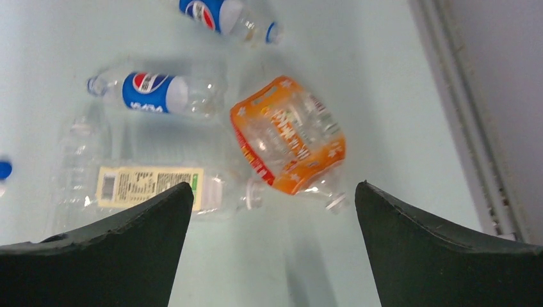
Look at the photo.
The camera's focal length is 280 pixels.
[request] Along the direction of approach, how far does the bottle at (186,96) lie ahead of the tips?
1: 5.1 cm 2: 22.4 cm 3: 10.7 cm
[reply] 2
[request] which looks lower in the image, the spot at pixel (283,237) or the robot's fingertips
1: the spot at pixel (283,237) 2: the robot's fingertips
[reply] 1
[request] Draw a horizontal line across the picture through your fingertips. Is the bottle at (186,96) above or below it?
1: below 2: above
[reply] 2
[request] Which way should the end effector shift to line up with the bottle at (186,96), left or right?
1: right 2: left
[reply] 2
